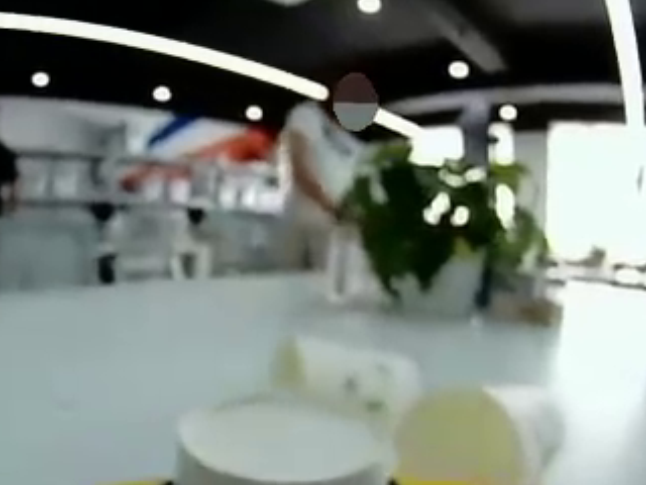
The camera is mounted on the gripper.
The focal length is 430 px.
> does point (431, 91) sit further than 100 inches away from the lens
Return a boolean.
true
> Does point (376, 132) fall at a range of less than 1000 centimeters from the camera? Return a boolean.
true
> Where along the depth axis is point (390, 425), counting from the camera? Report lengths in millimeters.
approx. 246 millimeters
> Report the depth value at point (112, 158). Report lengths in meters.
approx. 4.532 meters
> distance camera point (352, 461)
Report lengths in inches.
approx. 3.4 inches
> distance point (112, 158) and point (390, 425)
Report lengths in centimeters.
approx. 507.3 centimeters
